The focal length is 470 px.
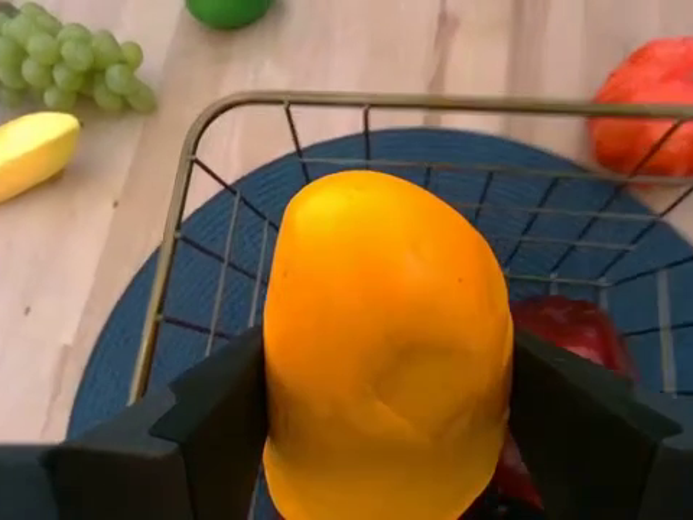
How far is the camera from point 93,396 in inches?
10.59

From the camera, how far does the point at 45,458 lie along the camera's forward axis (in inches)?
1.36

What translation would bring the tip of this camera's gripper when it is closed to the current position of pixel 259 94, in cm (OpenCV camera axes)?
(-4.0, -7.9, 5.6)

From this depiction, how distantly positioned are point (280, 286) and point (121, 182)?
270 mm

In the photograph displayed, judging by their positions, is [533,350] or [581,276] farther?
[581,276]

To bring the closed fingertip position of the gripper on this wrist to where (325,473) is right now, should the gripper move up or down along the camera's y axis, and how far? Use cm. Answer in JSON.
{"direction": "down", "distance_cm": 2.0}

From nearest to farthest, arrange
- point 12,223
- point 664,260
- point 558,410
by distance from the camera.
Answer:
1. point 558,410
2. point 664,260
3. point 12,223

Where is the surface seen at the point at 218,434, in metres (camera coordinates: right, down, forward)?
(-0.019, 0.026, 0.068)

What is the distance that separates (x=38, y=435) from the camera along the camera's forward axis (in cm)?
26.8

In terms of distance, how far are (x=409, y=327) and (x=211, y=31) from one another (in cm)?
33.3

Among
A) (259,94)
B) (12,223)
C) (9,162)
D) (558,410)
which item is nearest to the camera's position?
(558,410)

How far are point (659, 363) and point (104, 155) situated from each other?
0.361m

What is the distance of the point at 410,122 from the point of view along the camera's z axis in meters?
0.302

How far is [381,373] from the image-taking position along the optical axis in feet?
0.261

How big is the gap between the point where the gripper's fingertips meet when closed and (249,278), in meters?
0.184

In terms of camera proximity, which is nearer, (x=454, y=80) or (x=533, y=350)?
(x=533, y=350)

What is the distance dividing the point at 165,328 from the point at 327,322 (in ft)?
0.742

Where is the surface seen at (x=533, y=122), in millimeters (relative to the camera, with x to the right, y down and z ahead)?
(117, -86, 294)

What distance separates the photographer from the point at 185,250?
0.951ft

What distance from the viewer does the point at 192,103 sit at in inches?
12.68

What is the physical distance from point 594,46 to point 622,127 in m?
0.097

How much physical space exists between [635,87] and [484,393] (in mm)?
225

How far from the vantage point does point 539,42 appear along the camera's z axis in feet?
1.013

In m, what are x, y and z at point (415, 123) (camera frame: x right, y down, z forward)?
(0.044, -0.088, 0.301)

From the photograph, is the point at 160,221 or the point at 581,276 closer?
the point at 581,276

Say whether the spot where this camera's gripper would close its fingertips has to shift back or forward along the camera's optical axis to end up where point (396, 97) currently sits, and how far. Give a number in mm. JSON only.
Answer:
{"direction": "forward", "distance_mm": 49}

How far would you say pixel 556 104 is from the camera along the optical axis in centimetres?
15.1
